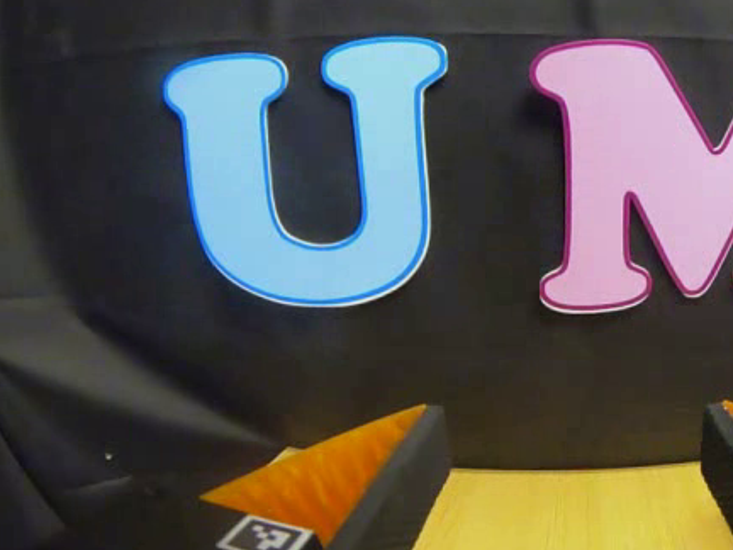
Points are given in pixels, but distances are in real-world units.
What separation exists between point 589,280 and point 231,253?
39.9 cm

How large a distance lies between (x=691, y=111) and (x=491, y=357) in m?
0.363

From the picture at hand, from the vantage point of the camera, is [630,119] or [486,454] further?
[486,454]

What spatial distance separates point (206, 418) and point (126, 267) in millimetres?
265

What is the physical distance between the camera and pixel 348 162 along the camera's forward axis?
54.7 cm

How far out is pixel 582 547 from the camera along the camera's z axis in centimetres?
51.3

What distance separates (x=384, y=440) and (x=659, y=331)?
0.480m

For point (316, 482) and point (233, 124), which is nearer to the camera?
point (316, 482)

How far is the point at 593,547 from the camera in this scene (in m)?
0.508

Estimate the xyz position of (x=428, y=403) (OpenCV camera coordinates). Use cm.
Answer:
(6.5, 17.6, 64.3)

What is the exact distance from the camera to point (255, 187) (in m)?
0.589

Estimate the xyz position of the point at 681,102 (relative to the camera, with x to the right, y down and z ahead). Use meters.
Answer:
(0.286, -0.179, 0.415)

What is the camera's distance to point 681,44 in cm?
39.9

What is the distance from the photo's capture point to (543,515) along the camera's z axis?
589mm

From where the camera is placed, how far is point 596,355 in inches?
21.46

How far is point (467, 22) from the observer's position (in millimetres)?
466

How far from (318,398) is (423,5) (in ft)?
1.764

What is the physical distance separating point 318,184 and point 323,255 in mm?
85

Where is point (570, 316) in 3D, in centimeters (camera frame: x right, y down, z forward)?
(20.7, 5.3, 53.3)

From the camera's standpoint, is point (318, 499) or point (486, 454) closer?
point (318, 499)

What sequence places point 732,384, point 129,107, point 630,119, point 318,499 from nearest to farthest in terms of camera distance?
point 318,499
point 630,119
point 732,384
point 129,107

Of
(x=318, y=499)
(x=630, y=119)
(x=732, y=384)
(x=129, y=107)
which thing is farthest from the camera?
(x=129, y=107)

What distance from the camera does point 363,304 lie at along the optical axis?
1.980 feet
